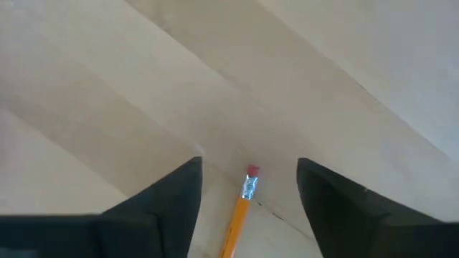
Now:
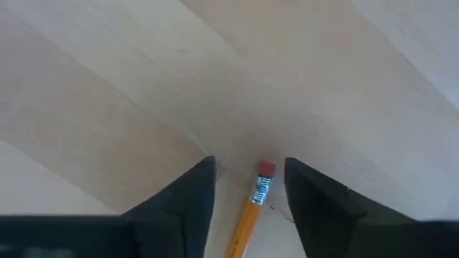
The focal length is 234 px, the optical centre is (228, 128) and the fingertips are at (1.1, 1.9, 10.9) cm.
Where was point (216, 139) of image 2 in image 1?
[215, 147]
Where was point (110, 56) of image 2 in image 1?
[139, 89]
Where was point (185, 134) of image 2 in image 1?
[191, 144]
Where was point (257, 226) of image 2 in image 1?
[246, 221]
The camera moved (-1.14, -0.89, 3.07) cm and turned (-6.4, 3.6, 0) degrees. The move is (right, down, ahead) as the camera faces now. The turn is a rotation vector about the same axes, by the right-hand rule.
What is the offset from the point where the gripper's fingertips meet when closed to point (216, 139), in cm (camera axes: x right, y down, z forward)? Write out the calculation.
In image 1: (215, 147)
Lens distortion: small
Without the rotation = (215, 147) rotated by (6.4, -3.6, 0) degrees = (200, 121)
Parallax in y = 121 − 139 = -18 px
Pixels from centre = 121 − 128 = -7 px
Depth = (focal length × move down − pixels from centre × move ahead) ÷ parallax = (234 × (-0.89) − (-7) × 3.07) ÷ (-18) = (-208.26 − (-21.49)) ÷ (-18) = -186.77 ÷ (-18) = 10.4 cm
Right of the camera = (x − centre x) × depth ÷ focal length = (216 − 228) × 10.4 ÷ 234 = -0.5 cm
Down from the camera = (y − centre y) × depth ÷ focal length = (139 − 128) × 10.4 ÷ 234 = 0.5 cm
From the fingertips = (right, down, depth) − fingertips = (-0.5, 0.5, 10.4) − (1.1, 1.9, 10.9) = (-1.6, -1.4, -0.5) cm
Between the fingers? maybe
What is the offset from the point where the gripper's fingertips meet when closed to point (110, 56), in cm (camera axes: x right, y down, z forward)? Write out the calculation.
In image 1: (139, 89)
Lens distortion: small
Without the rotation = (139, 89) rotated by (6.4, -3.6, 0) degrees = (119, 60)
Parallax in x = 119 − 110 = 9 px, too small to triangulate
Depth ≈ 9.6 cm
Right of the camera = (x − centre x) × depth ÷ focal length = (110 − 228) × 9.6 ÷ 234 = -4.8 cm
Down from the camera = (y − centre y) × depth ÷ focal length = (56 − 128) × 9.6 ÷ 234 = -3.0 cm
From the fingertips = (right, down, depth) − fingertips = (-4.8, -3.0, 9.6) − (1.1, 1.9, 10.9) = (-5.9, -4.9, -1.3) cm
Between the fingers? no
